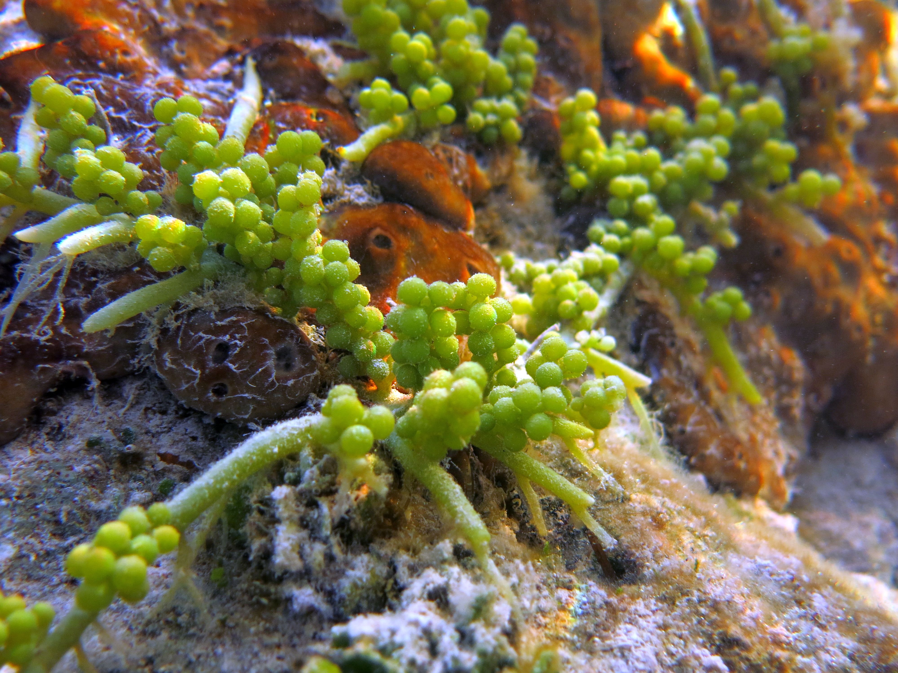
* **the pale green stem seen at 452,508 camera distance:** 4.5 in
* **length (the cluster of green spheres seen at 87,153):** 1.5 in
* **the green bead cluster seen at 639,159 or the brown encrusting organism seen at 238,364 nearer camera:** The brown encrusting organism
